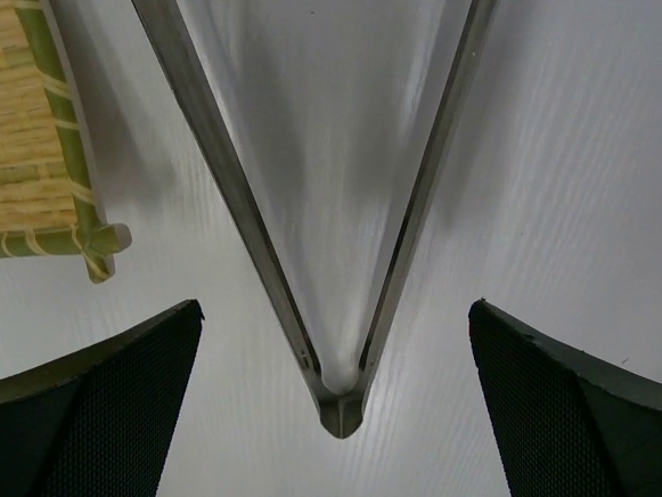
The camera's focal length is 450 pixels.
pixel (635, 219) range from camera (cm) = 16.5
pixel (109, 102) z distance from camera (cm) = 15.1
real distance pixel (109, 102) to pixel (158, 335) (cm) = 8.5
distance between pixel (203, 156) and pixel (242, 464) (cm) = 18.1
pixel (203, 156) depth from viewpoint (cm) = 15.9
